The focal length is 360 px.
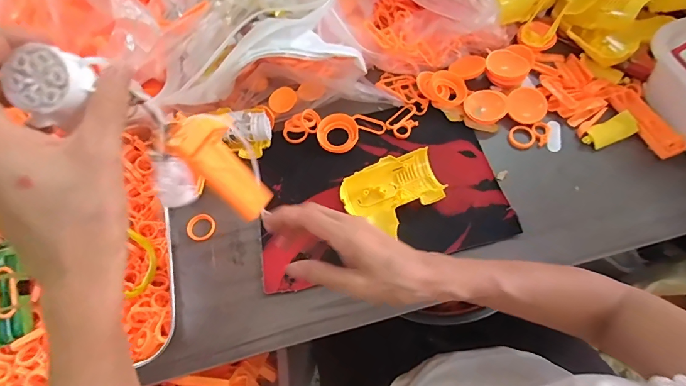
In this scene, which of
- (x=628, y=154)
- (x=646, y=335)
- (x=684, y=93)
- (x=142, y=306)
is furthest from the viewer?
(x=628, y=154)

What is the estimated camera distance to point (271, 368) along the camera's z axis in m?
0.606

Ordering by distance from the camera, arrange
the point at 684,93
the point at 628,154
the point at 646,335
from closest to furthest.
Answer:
the point at 646,335
the point at 684,93
the point at 628,154

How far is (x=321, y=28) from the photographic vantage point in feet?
1.712

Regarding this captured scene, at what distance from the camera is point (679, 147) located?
48.6cm

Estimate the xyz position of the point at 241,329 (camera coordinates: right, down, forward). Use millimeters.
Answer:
(-116, 156, 418)

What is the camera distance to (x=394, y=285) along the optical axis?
0.972 feet

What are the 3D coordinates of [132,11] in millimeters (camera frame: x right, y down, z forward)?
(-191, -166, 332)

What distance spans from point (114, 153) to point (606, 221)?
53.1 centimetres

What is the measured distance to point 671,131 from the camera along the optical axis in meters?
0.488

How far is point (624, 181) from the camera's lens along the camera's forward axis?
48.4cm

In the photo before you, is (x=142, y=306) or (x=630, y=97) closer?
(x=142, y=306)

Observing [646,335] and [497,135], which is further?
[497,135]

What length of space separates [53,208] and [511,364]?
47.0cm

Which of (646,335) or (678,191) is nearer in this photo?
(646,335)

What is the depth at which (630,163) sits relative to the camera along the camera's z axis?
1.626ft

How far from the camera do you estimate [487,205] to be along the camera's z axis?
46.9 cm

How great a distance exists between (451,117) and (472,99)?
38 millimetres

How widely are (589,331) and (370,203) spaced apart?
0.267 metres

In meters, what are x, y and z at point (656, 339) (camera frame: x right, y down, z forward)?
(0.269, 0.126, 0.312)

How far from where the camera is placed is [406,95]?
21.62 inches

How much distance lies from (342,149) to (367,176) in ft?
0.223

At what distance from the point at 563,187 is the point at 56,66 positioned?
53.7 cm
